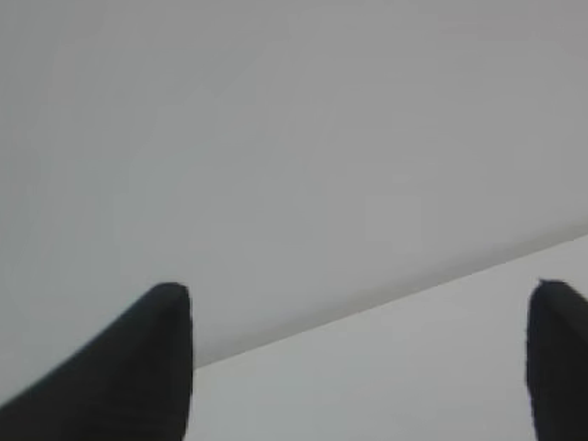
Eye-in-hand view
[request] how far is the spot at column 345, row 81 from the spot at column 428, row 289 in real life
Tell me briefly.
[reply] 8.1 inches
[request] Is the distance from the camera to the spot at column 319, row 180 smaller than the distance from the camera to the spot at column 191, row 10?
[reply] no
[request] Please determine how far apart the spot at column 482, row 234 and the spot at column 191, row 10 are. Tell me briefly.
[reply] About 13.3 inches apart.
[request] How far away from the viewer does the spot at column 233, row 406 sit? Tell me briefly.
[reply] About 20.1 inches from the camera.
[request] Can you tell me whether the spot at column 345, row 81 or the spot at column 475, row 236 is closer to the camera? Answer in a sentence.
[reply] It looks like the spot at column 345, row 81 is nearer.
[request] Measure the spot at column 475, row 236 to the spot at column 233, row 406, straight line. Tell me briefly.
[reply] About 10.5 inches.
